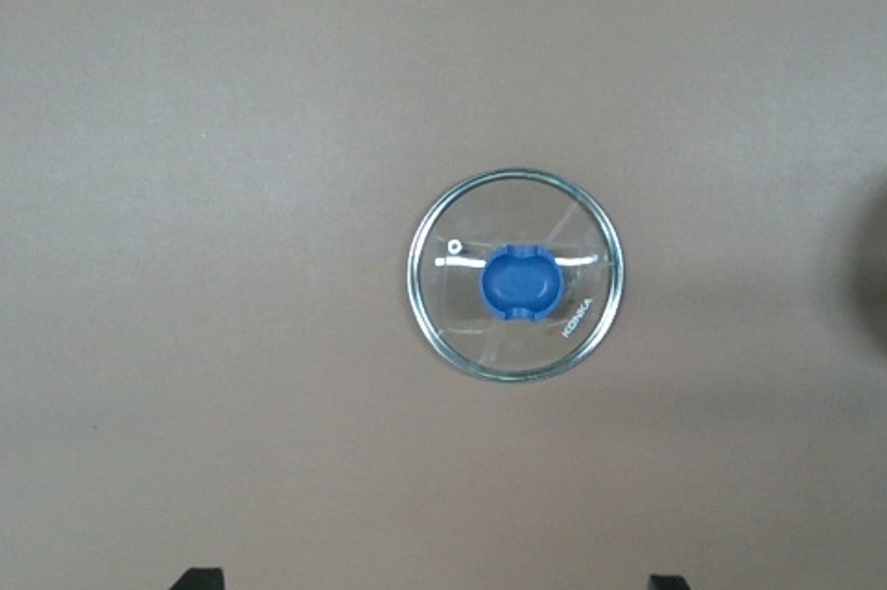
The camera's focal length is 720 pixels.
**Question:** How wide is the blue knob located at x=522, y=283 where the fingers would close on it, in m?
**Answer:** 0.061 m

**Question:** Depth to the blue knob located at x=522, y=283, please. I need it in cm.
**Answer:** 52.7 cm

